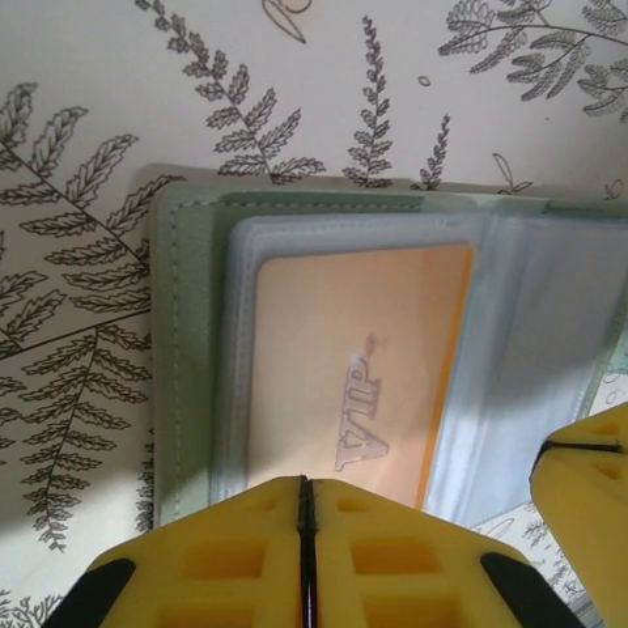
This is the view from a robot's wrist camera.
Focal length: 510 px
to reach the smooth tan-orange card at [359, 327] the gripper should move how much each direction in its frame
a. right: 0.4 in, down: 0.8 in, forward: 1.1 in
b. right: 0.4 in, up: 0.8 in, forward: 1.1 in
Answer:
b
